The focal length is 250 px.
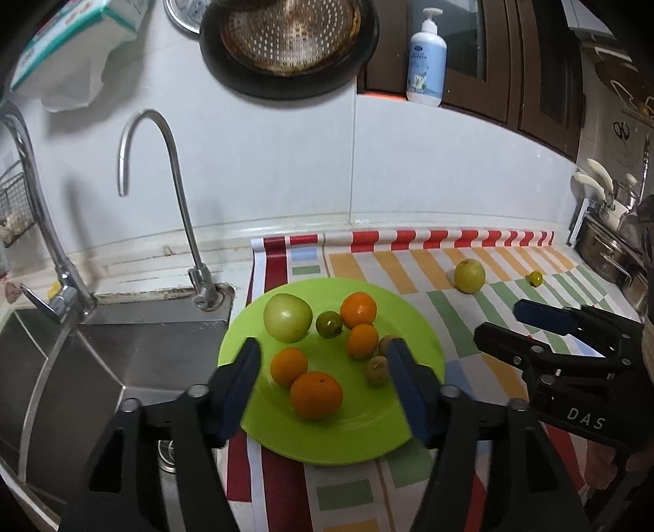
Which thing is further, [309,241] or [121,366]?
[309,241]

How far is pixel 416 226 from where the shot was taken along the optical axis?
0.404 m

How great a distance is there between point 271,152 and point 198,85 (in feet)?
0.497

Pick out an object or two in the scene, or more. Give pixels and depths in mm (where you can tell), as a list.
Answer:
- large green apple [287,317]: 236 mm
- lime-green plate [368,429]: 175 mm
- small dark-green fruit [328,324]: 252 mm
- sink [122,355]: 251 mm
- perforated metal colander [290,36]
- white pump bottle [426,61]

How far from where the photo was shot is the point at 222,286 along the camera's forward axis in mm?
348

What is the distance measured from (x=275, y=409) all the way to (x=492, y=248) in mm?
497

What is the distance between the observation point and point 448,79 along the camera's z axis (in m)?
0.314

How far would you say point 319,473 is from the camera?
0.152 meters

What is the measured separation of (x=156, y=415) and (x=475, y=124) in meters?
0.504

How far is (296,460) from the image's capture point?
0.491ft

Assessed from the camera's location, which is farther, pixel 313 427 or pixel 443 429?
pixel 313 427

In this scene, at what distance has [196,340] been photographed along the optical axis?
28.5cm

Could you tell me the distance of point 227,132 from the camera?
0.931ft

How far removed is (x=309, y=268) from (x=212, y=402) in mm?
310

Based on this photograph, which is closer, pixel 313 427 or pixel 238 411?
pixel 238 411

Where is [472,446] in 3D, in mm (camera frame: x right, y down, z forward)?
(40, 45, 48)

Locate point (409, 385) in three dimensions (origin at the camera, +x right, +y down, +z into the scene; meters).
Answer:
(0.031, 0.039, 0.082)

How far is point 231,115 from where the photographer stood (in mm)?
270
